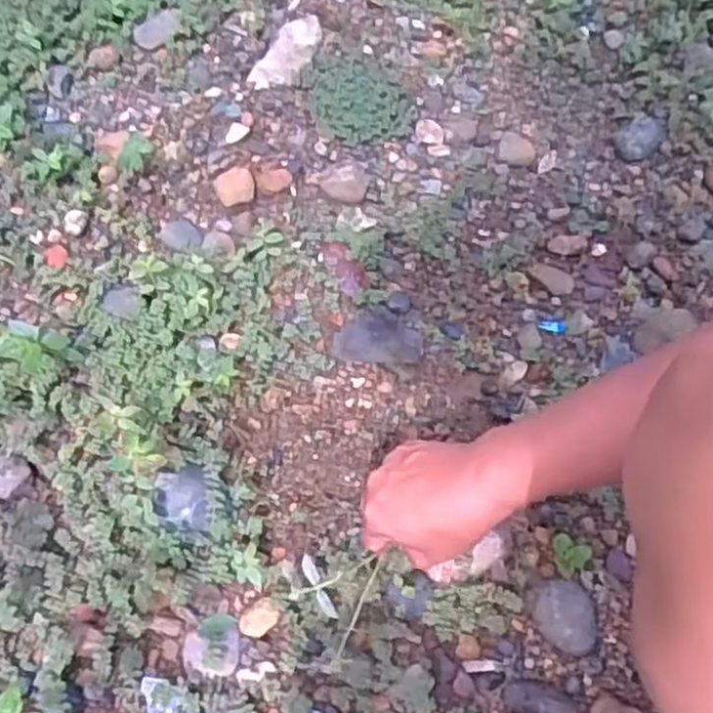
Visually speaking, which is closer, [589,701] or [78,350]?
[589,701]

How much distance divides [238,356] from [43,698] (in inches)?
11.67

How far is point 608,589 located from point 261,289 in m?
0.372

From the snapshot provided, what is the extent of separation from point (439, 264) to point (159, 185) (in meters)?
0.289

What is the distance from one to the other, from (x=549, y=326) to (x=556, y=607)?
25.5 centimetres

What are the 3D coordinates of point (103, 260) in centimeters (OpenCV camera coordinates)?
(-23.4, -8.9, 70.1)

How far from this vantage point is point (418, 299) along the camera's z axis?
70.0 cm

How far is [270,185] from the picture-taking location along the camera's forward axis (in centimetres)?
75.3

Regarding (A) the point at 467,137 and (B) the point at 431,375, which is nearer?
(B) the point at 431,375

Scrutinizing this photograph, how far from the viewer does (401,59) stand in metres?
0.888

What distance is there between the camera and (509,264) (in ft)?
2.380

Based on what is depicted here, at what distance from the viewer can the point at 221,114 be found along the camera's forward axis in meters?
0.815

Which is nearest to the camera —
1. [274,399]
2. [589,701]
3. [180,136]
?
[589,701]

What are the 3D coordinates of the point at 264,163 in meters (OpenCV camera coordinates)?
(-0.093, -0.193, 0.770)

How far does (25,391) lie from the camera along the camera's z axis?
611 mm

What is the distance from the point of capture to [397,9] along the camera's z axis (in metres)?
0.945

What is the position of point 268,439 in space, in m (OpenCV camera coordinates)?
(-0.072, 0.067, 0.616)

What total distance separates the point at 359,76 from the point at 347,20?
0.474 ft

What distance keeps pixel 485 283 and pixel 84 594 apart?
1.413ft

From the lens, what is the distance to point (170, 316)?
0.645 m

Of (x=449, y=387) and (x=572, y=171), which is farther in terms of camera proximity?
(x=572, y=171)

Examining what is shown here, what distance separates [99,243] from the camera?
2.336 feet

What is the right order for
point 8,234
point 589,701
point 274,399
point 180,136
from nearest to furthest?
point 589,701
point 274,399
point 8,234
point 180,136
